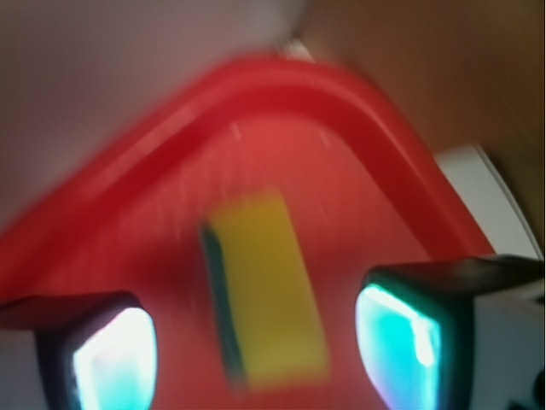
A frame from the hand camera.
Looking at the spot at [393, 42] and the spot at [514, 185], the one further back is the spot at [514, 185].
Relative to the camera, the spot at [171, 123] sits at a depth of 9.0 cm.
The spot at [441, 176] sits 9.8 cm from the camera.
Relative to the camera, the spot at [425, 95] sits at a depth of 8.5 cm.
The camera is separated from the spot at [201, 308] by 10.1 cm.
The camera is separated from the spot at [417, 188] by 10.0 cm.
A straight line from the spot at [514, 185] to the spot at [441, 176] would be 6.0 cm long.
Straight-line distance, the spot at [425, 95] to the spot at [417, 188]: 3.2 cm.
